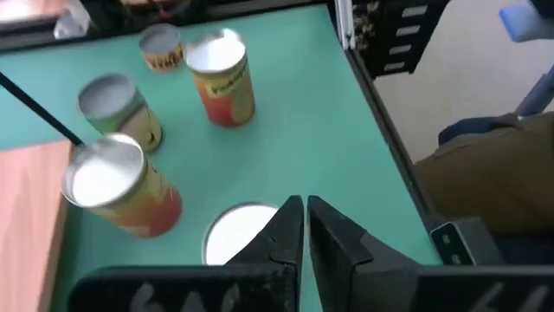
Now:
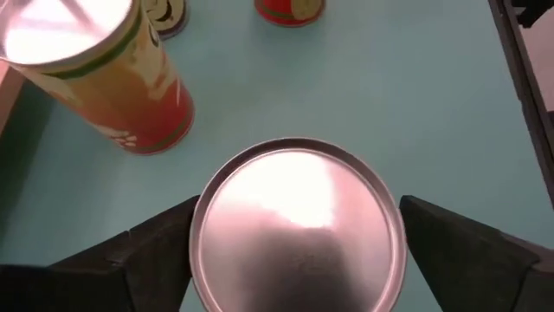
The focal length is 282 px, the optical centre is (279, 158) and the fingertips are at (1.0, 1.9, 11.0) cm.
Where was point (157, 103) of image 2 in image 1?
[161, 204]
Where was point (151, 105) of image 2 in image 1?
[158, 206]
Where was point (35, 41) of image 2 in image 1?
[93, 189]
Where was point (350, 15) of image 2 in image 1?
[273, 111]
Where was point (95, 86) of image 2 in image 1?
[130, 206]
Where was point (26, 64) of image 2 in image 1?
[91, 205]
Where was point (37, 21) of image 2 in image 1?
[91, 174]
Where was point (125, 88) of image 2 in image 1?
[144, 202]
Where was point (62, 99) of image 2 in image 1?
[107, 217]
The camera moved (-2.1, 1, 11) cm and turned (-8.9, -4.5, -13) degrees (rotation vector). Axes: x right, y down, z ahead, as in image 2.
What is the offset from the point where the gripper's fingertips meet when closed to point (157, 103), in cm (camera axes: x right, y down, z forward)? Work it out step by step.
Same point in image 1: (161, 204)
Lens distortion: small
Without the rotation = (161, 204) rotated by (8.9, 4.5, 13) degrees = (185, 135)
Disparity in y = 135 - 103 = 32 px
Pixels from centre = 135 - 158 = -23 px
Depth = (focal length * move down - pixels from centre * move ahead) / disparity = (282 * 1 - (-23) * 11) / 32 = (282 - (-253)) / 32 = 535 / 32 = 16.7 cm
Right of the camera = (x - centre x) * depth / focal length = (157 - 279) * 16.7 / 282 = -7.2 cm
Down from the camera = (y - centre y) * depth / focal length = (103 - 158) * 16.7 / 282 = -3.3 cm
From the fingertips = (right, down, depth) - fingertips = (-7.2, -3.3, 16.7) - (1.0, 1.9, 11.0) = (-8.2, -5.2, 5.7) cm
Between the fingers? no
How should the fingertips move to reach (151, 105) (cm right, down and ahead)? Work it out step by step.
Same point in image 1: (158, 206)
Lens distortion: small
Without the rotation = (158, 206) rotated by (8.9, 4.5, 13) degrees = (182, 136)
Disparity in x = 182 - 151 = 31 px
Pixels from centre = 182 - 279 = -97 px
Depth = (focal length * move right - pixels from centre * move ahead) / disparity = (282 * (-2.1) - (-97) * 11) / 31 = (-592.2 - (-1067)) / 31 = 474.8 / 31 = 15.3 cm
Right of the camera = (x - centre x) * depth / focal length = (151 - 279) * 15.3 / 282 = -6.9 cm
Down from the camera = (y - centre y) * depth / focal length = (105 - 158) * 15.3 / 282 = -2.9 cm
From the fingertips = (right, down, depth) - fingertips = (-6.9, -2.9, 15.3) - (1.0, 1.9, 11.0) = (-7.9, -4.8, 4.3) cm
Between the fingers? no
